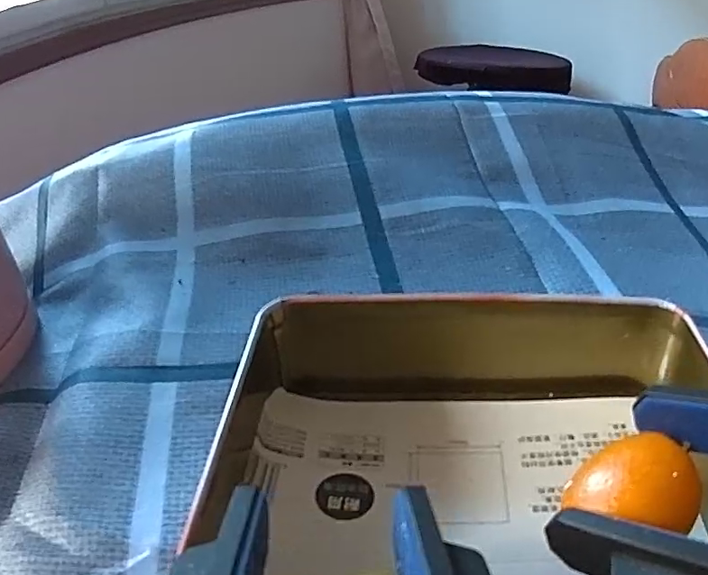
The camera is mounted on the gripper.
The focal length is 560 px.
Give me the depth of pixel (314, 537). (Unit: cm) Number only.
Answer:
15.1
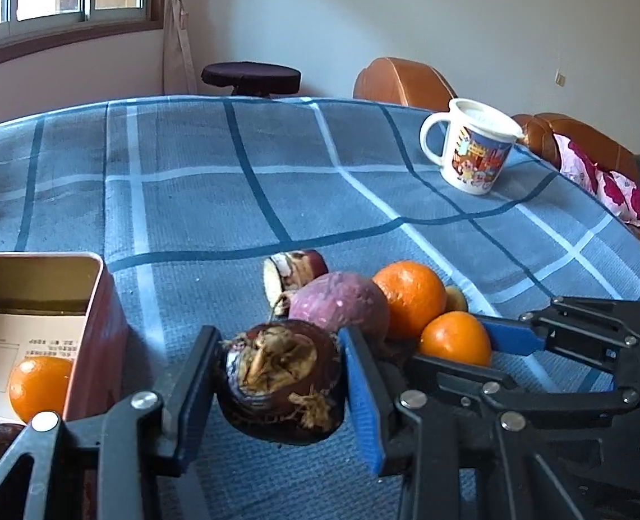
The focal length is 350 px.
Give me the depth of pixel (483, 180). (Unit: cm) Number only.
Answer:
38.1
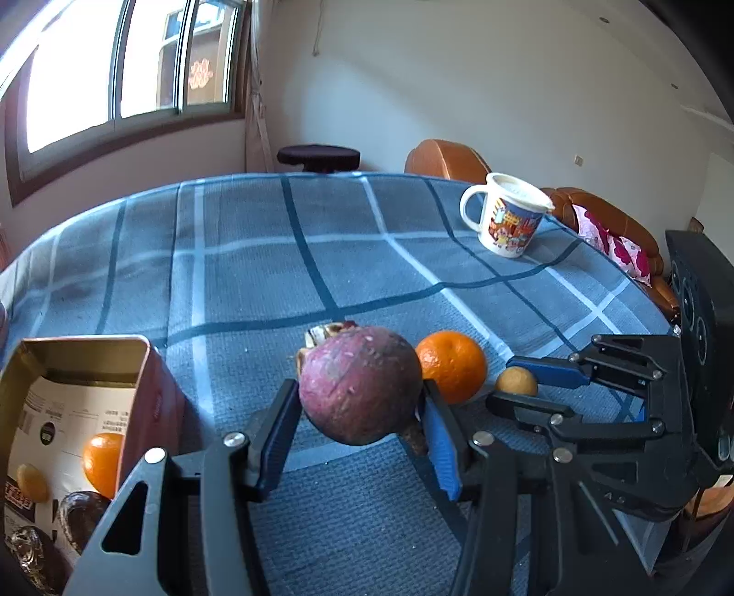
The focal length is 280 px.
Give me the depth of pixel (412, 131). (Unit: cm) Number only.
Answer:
191.9
